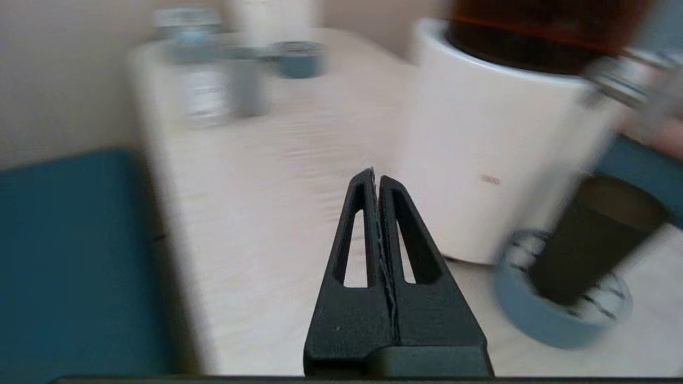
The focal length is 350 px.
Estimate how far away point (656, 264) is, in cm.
47.1
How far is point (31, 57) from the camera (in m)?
0.921
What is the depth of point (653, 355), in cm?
36.9
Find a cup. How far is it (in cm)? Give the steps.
Pixel: (587, 246)
Edges: (532, 284), (639, 188)
Size in the image = sqrt((639 - 532)^2 + (284 - 188)^2) = 144 px
Actual size: about 13.5 cm
Depth = focal length * actual size / size in the image = 350 * 13.5 / 144 = 32.8 cm
